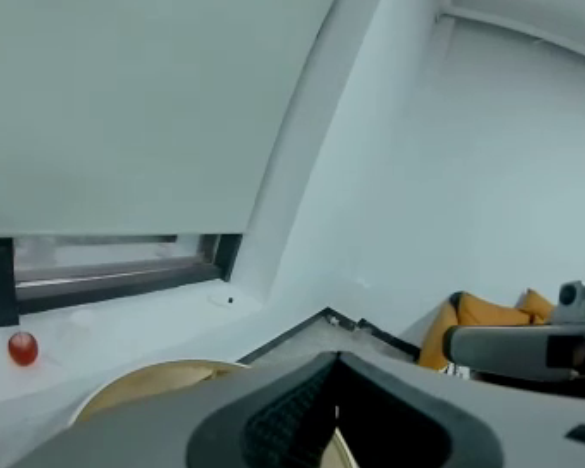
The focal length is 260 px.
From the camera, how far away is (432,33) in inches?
58.75

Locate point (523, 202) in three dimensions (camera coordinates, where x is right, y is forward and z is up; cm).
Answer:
(152.0, 130.1, 21.0)

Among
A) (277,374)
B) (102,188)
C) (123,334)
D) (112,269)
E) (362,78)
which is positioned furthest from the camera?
(362,78)

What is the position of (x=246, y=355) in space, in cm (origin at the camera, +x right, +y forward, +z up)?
(-22.8, 118.8, -57.6)

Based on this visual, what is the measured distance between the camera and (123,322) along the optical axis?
75.2 cm

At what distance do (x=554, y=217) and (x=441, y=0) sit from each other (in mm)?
1799

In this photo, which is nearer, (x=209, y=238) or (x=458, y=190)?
(x=209, y=238)

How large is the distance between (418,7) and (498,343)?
1.90 metres

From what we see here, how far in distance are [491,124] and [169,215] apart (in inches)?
76.92

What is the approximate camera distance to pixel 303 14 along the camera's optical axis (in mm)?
851

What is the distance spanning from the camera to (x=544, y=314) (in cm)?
115.8

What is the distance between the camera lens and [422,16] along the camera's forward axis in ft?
4.05

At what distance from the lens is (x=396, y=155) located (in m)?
1.70

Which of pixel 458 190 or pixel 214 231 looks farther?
pixel 458 190

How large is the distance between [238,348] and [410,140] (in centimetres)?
168.0

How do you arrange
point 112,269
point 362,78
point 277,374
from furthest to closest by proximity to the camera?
point 362,78 > point 112,269 > point 277,374

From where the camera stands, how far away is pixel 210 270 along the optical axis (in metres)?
1.20

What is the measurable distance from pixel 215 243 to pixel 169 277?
0.31 m

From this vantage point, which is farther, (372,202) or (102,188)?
(372,202)

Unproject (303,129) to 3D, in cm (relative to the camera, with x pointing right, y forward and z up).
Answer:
(3.9, 103.9, 43.5)

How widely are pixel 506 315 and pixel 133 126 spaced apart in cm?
204.6

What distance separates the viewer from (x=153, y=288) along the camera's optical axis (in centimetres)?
96.4

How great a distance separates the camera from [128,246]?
1.09 m
